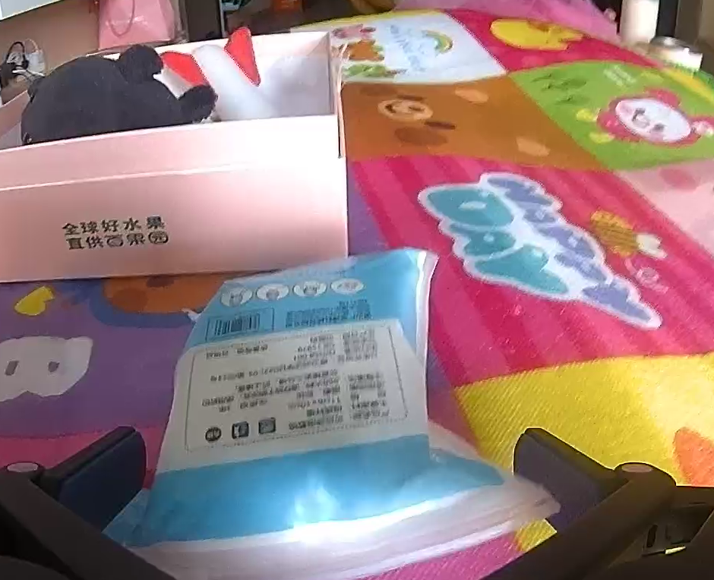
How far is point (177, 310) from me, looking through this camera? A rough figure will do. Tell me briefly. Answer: Point (177, 310) sits 22 cm from the camera.
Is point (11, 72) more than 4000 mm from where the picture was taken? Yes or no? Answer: No
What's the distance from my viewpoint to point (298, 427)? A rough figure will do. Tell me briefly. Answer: From where the picture was taken, point (298, 427) is about 11 cm away.
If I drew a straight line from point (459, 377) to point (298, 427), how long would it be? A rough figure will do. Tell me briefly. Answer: The 3D distance between point (459, 377) and point (298, 427) comes to 9 cm.
